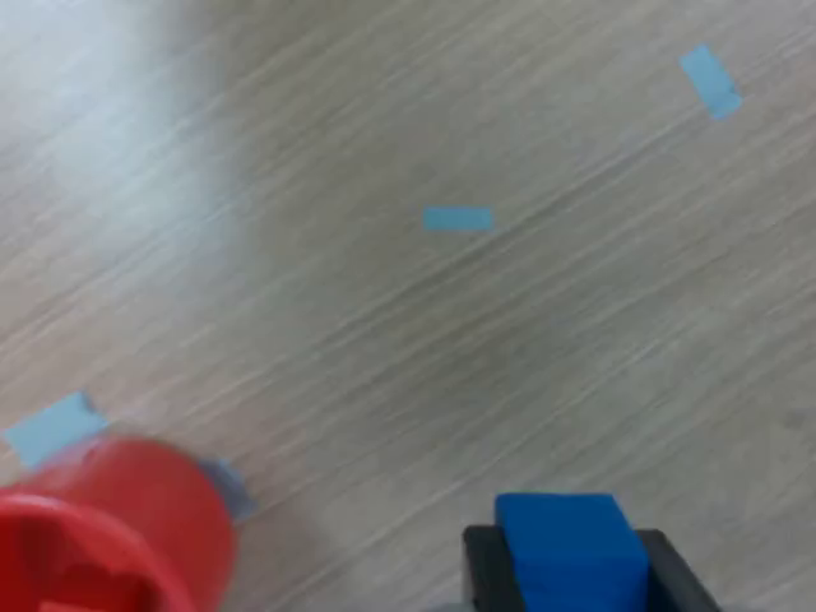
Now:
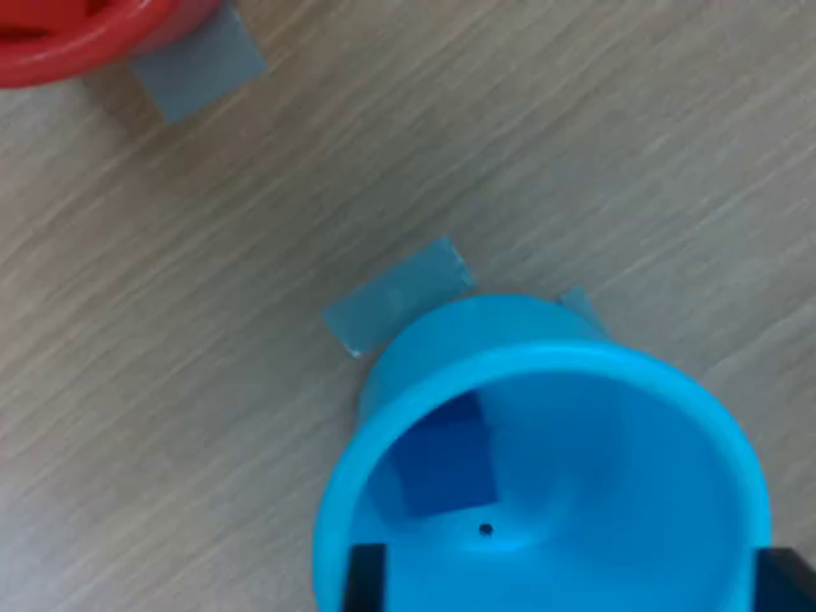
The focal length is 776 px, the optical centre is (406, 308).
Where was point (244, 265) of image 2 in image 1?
out of view
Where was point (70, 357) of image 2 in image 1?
out of view
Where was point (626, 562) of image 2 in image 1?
out of view
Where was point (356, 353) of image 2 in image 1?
out of view
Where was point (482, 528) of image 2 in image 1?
out of view
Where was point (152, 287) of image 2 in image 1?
out of view
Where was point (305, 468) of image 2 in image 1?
out of view
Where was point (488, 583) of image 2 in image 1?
out of view
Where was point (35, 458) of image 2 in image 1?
out of view
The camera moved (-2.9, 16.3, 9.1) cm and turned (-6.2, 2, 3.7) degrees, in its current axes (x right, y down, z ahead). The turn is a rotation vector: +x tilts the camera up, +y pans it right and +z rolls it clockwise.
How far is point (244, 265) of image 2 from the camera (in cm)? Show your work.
Match in image 1: out of view, so can't triangulate
Estimated depth ~ 22.4 cm
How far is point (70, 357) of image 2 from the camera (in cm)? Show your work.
Match in image 1: out of view, so can't triangulate
Estimated depth ~ 22.9 cm
